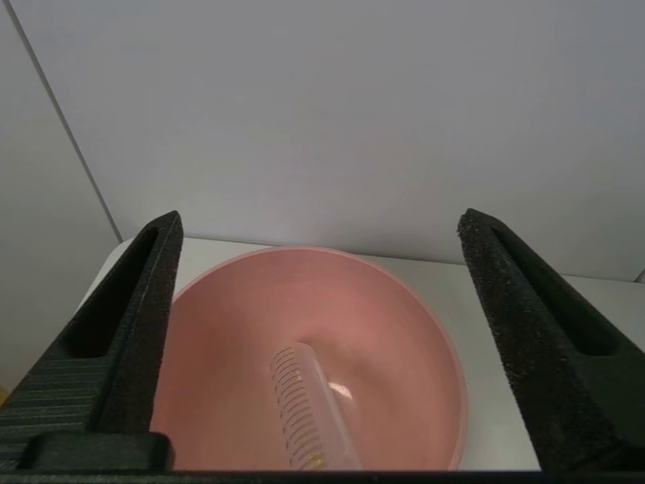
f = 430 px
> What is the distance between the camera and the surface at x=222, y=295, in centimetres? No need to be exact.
24 centimeters
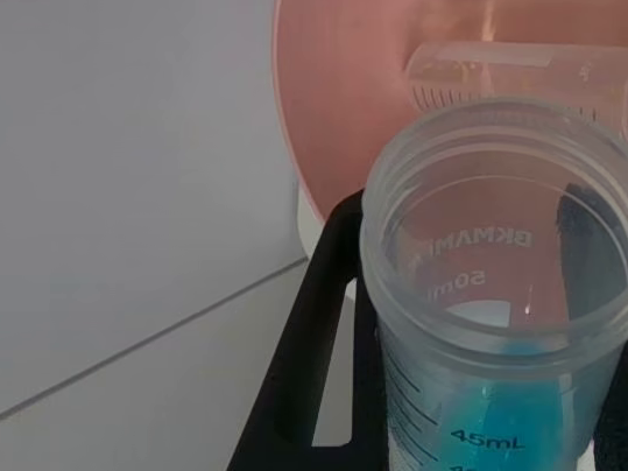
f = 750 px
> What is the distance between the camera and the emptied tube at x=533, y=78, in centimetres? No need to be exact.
22 centimeters
